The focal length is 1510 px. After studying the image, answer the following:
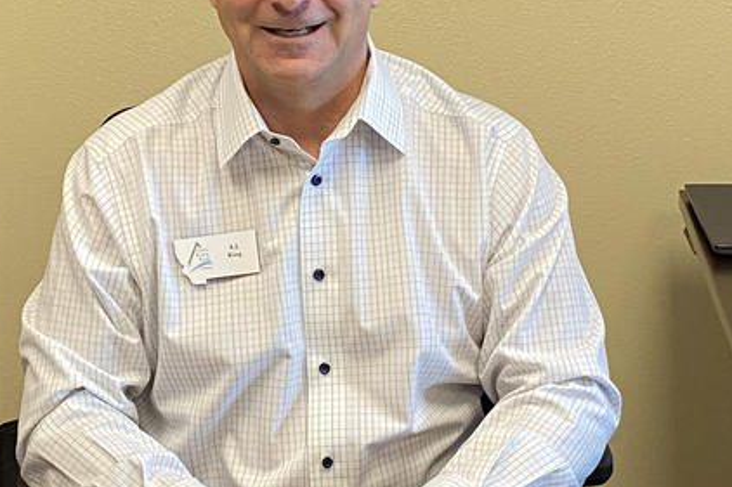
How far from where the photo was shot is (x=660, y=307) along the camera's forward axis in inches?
103

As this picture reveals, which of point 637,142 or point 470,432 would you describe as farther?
point 637,142

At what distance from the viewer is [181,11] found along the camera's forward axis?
2497 mm

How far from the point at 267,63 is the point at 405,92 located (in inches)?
8.1

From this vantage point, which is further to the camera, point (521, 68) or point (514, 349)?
point (521, 68)

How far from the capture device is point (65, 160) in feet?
8.46

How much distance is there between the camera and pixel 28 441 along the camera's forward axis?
1.73 m

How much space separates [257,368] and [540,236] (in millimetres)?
372

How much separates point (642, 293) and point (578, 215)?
18cm

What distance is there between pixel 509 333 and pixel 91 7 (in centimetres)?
108

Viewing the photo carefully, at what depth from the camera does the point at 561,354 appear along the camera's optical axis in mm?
1770

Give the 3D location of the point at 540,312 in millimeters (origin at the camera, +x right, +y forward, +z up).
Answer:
(205, 1788, -81)

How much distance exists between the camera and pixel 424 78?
6.29ft

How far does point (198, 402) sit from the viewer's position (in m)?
1.82

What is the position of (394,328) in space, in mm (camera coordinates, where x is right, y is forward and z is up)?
(34, 1803, -101)

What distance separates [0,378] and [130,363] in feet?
3.12

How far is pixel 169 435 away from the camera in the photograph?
184 cm

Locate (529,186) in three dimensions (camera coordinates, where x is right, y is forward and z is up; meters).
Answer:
(0.20, 1.84, 0.07)

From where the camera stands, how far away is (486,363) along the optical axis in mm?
1814

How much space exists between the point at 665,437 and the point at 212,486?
3.58ft

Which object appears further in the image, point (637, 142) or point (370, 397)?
point (637, 142)
